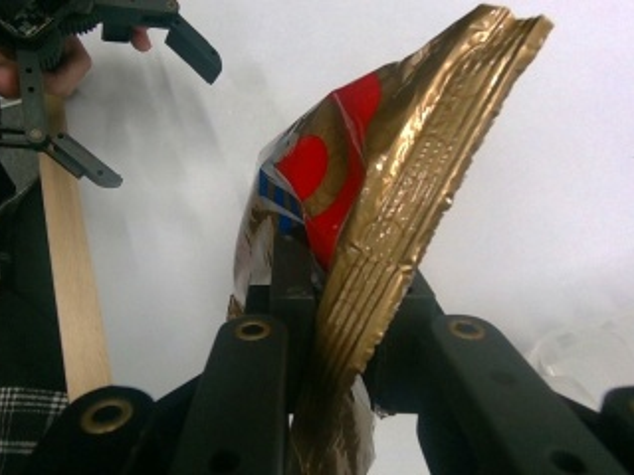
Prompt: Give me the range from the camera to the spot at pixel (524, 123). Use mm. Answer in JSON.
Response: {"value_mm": 319}

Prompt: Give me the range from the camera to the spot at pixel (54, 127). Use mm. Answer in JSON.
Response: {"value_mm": 316}

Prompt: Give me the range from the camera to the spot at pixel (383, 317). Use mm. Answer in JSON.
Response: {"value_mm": 76}

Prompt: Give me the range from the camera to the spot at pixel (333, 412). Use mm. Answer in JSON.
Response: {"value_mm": 81}

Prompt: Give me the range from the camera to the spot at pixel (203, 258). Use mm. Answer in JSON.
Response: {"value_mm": 273}

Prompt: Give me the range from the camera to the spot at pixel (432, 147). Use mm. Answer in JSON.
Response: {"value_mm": 73}

